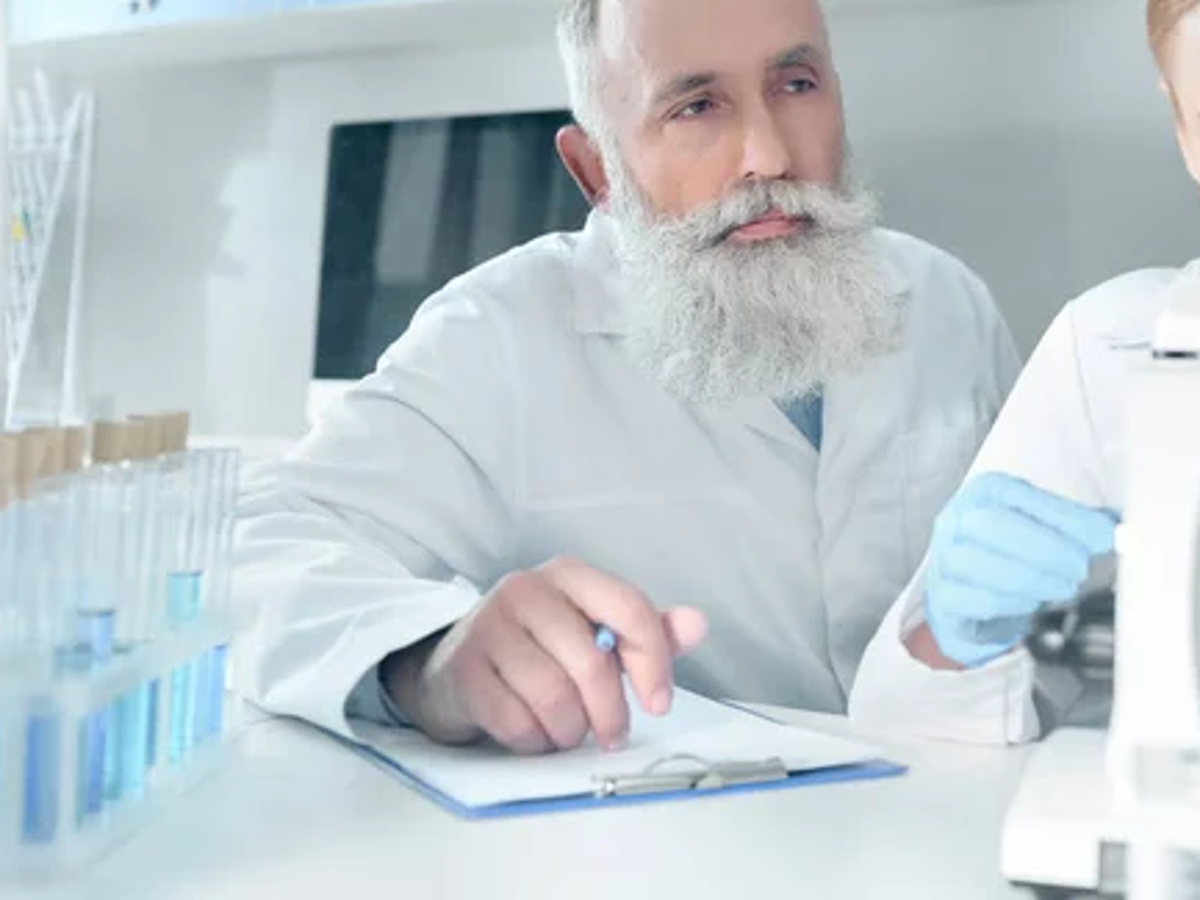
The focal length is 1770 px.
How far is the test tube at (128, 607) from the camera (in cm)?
69.6
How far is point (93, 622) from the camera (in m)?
0.667
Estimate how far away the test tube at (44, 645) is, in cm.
63.4
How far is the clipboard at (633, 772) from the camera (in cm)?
82.1
